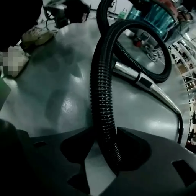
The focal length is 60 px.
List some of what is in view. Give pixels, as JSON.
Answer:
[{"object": "hose", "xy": [103, 99]}, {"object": "wand", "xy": [145, 82]}]

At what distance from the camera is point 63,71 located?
14.2cm

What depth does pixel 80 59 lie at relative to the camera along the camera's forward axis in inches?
6.18

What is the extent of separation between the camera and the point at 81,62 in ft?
0.504

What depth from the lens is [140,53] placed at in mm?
225

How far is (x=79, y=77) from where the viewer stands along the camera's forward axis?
0.459ft

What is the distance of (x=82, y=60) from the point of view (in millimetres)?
157

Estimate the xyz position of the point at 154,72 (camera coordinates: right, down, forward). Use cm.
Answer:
(28.7, -13.8, 20.4)

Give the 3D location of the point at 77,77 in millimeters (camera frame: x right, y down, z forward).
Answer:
(-52, -51, 139)

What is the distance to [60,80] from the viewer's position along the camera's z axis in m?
0.134

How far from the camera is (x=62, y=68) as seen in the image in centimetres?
14.4
